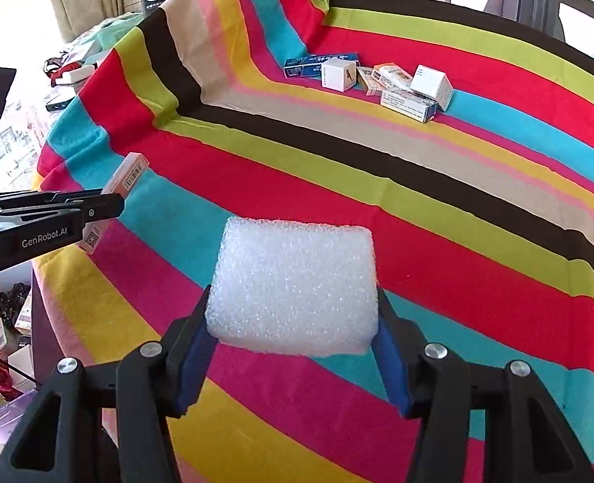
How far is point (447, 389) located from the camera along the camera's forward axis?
0.063m

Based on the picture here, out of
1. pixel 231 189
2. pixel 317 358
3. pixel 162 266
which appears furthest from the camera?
pixel 231 189

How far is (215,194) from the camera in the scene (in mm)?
255

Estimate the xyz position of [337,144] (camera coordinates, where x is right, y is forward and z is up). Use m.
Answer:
(0.044, 0.309, 0.103)

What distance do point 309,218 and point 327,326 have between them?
0.464 ft

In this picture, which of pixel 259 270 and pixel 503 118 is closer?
pixel 259 270

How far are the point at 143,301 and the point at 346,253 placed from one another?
145 millimetres

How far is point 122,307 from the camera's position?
0.586ft

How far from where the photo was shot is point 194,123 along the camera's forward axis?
35.6 centimetres

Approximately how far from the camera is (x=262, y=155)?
297 millimetres

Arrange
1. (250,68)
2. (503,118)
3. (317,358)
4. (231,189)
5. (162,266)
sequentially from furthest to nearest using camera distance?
1. (250,68)
2. (503,118)
3. (231,189)
4. (162,266)
5. (317,358)

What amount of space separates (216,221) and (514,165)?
33.7 centimetres

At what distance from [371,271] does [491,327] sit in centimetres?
11.7

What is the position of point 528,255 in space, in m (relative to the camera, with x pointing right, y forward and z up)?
(0.190, 0.194, -0.015)

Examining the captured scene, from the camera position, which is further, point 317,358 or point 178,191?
point 178,191

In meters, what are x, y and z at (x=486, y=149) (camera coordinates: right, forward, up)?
(0.235, 0.307, 0.110)

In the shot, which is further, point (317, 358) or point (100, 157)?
point (100, 157)

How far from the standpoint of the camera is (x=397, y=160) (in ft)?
0.938

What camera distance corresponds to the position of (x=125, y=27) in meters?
0.511

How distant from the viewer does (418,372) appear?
0.074 metres

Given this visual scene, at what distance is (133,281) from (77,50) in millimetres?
694

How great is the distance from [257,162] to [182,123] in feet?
0.508

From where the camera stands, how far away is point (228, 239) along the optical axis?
0.117 meters
